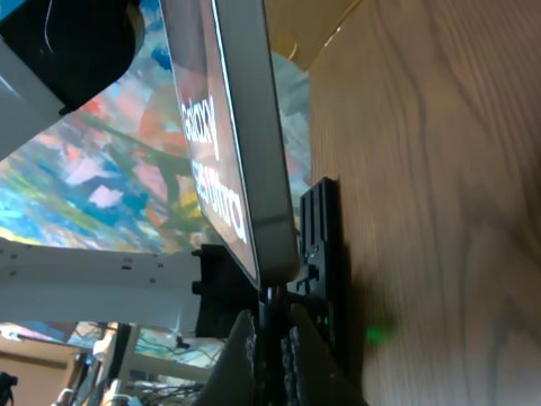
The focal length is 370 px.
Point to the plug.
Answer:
(271, 303)

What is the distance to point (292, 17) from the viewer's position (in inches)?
28.18

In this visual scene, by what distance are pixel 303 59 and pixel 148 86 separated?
391 mm

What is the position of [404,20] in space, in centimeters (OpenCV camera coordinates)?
(19.0, -26.0, 52.2)

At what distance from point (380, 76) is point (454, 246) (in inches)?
11.71

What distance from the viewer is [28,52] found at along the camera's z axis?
205mm

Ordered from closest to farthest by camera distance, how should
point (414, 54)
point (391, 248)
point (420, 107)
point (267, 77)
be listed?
1. point (267, 77)
2. point (391, 248)
3. point (420, 107)
4. point (414, 54)

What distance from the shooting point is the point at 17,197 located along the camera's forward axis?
4.317 ft

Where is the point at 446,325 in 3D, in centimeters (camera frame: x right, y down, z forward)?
(14.4, 10.0, 30.2)

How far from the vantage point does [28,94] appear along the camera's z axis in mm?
218

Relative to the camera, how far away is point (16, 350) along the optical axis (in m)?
3.23

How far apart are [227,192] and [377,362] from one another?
332 mm

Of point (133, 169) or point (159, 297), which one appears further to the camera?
point (133, 169)

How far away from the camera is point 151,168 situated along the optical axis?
44.86 inches

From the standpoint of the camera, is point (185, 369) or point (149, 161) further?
point (185, 369)

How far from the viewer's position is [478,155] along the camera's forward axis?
33.4cm

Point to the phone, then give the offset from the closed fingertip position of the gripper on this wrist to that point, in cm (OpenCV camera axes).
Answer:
(231, 147), offset (-0.4, -4.4, -3.0)

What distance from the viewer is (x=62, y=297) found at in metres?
0.29

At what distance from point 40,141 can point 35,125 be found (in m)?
1.01
